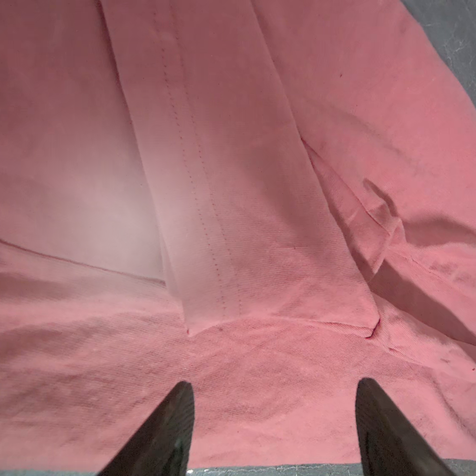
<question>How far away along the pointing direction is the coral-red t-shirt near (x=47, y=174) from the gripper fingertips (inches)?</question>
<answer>About 1.3 inches.</answer>
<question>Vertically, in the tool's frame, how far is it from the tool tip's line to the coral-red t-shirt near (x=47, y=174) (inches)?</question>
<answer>Up by 2.5 inches.</answer>
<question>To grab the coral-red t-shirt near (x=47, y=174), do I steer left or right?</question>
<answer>Left.</answer>
